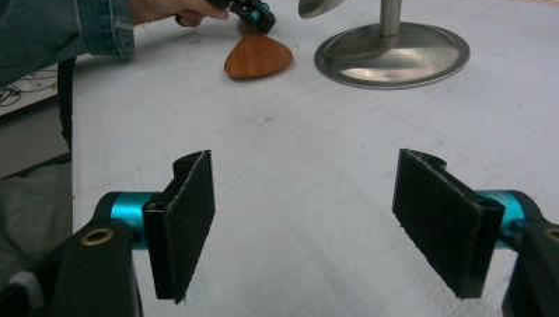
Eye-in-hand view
Tell me how far into the scene the surface at (x=467, y=313) sits, measured from the camera. Round it.

Maybe 13 cm.

please estimate depth for the surface at (x=205, y=129)
Round it.

Roughly 26 cm.

Work out which of the surface at (x=174, y=230) and the surface at (x=101, y=159) is closer to the camera.

Closer: the surface at (x=174, y=230)

